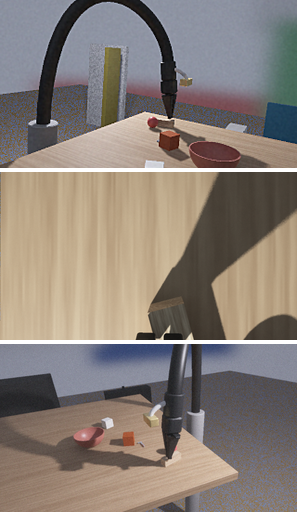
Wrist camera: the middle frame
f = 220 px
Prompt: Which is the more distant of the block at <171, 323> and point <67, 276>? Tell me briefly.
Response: Comparing the block at <171, 323> with point <67, 276>, the object at greater depth is point <67, 276>.

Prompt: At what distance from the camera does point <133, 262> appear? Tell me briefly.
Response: In this image, the depth of point <133, 262> is roughly 0.160 meters.

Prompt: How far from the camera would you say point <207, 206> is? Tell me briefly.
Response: From where the picture was taken, point <207, 206> is about 0.155 meters away.

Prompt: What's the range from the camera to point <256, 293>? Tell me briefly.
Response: The camera sees point <256, 293> at a depth of 0.152 meters.

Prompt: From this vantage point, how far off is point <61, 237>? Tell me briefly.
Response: Point <61, 237> is at a depth of 0.164 meters.

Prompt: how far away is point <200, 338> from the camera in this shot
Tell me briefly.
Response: Measured from the camera, point <200, 338> is 0.155 meters away.

